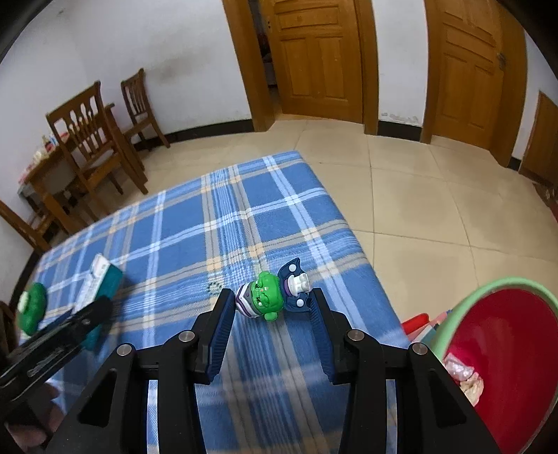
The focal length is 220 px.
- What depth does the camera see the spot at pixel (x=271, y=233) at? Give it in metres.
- 0.190 m.
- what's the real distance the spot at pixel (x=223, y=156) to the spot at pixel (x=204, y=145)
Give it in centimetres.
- 39.7 cm.
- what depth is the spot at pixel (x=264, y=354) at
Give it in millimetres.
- 121 mm.
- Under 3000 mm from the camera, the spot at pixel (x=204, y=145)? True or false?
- True.
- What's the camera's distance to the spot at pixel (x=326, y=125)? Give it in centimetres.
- 161.1 cm.
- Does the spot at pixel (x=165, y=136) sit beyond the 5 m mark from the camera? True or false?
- False.
